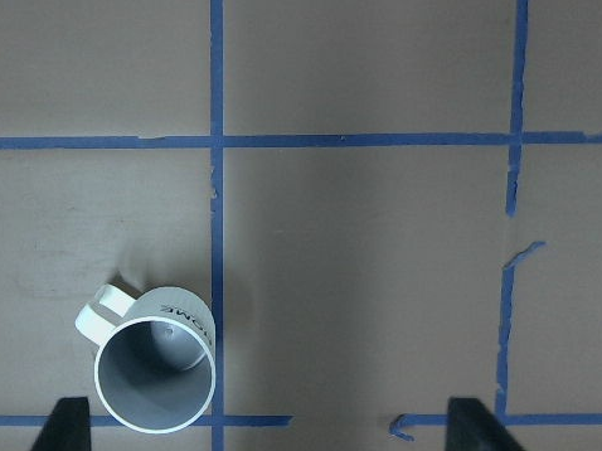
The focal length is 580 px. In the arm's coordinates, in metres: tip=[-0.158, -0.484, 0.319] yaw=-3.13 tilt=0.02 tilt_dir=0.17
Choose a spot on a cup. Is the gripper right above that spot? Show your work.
Cup: pixel (155, 357)
Spot straight below the gripper: (242, 229)
Gap right in the image: about -0.074 m
Gap up in the image: about -0.108 m
Image right, in the arm's axes = (cos(yaw), sin(yaw)) = (cos(-3.13), sin(-3.13)) = (-1.000, -0.012)
Image up, in the arm's axes = (-sin(yaw), cos(yaw)) = (0.012, -1.000)
Move = gap right * image right + gap up * image up = -0.074 * (-1.000, -0.012) + (-0.108) * (0.012, -1.000) = (0.073, 0.109) m
Target = tip + move = (-0.158, -0.484) + (0.073, 0.109) = (-0.085, -0.375) m
Distance to move = sqrt(0.073^2 + 0.109^2) = 0.131 m
Lined up (within 0.02 m)? 0.131 >= 0.02, so no
